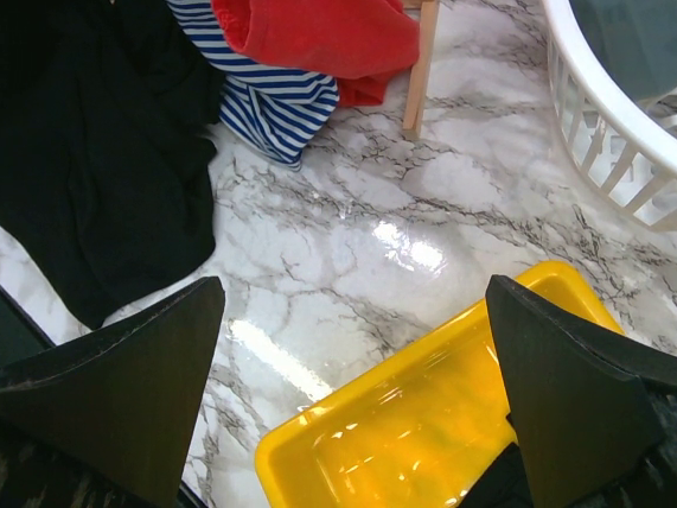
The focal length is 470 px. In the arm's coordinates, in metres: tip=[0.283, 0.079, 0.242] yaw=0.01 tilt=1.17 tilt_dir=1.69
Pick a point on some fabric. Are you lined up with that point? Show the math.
Fabric: at (310, 6)
Spot straight below the gripper: (434, 332)
Error right in the picture ≈ -0.040 m
Error up in the picture ≈ 0.162 m
Picture right, in the arm's axes = (cos(yaw), sin(yaw)) = (cos(0.01), sin(0.01)) = (1.000, 0.010)
Picture up, in the arm's axes = (-sin(yaw), cos(yaw)) = (-0.010, 1.000)
Move = error right * picture right + error up * picture up = -0.040 * (1.000, 0.010) + 0.162 * (-0.010, 1.000) = (-0.042, 0.162) m
Target = tip + move = (0.283, 0.079) + (-0.042, 0.162) = (0.241, 0.241) m
Length of the move = sqrt((-0.042)^2 + 0.162^2) = 0.167 m
Lined up (within 0.02 m)? 0.167 >= 0.02, so no
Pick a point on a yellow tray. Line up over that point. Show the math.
Yellow tray: at (409, 433)
Spot straight below the gripper: (434, 332)
Error right in the picture ≈ -0.022 m
Error up in the picture ≈ -0.074 m
Picture right, in the arm's axes = (cos(yaw), sin(yaw)) = (cos(0.01), sin(0.01)) = (1.000, 0.010)
Picture up, in the arm's axes = (-sin(yaw), cos(yaw)) = (-0.010, 1.000)
Move = error right * picture right + error up * picture up = -0.022 * (1.000, 0.010) + (-0.074) * (-0.010, 1.000) = (-0.021, -0.074) m
Target = tip + move = (0.283, 0.079) + (-0.021, -0.074) = (0.262, 0.005) m
Length of the move = sqrt((-0.021)^2 + (-0.074)^2) = 0.077 m
Already lined up (within 0.02 m)? 0.077 >= 0.02, so no
